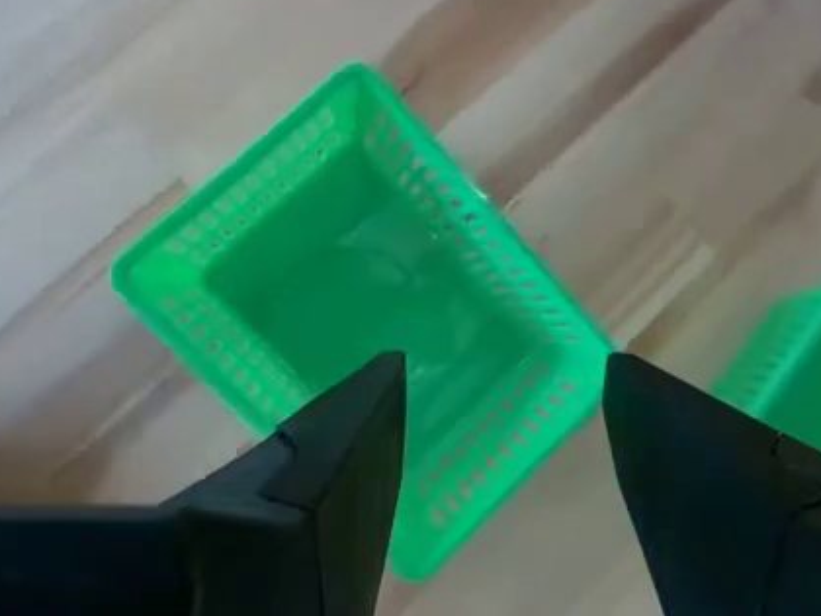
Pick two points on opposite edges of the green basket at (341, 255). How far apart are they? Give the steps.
Actual span: about 15.1 cm
Edges: (231, 165), (526, 475)
Span in the image = sqrt((526 - 231)^2 + (475 - 165)^2) = 428 px
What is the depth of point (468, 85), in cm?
28.6
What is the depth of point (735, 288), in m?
0.314
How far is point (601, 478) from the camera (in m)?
0.301
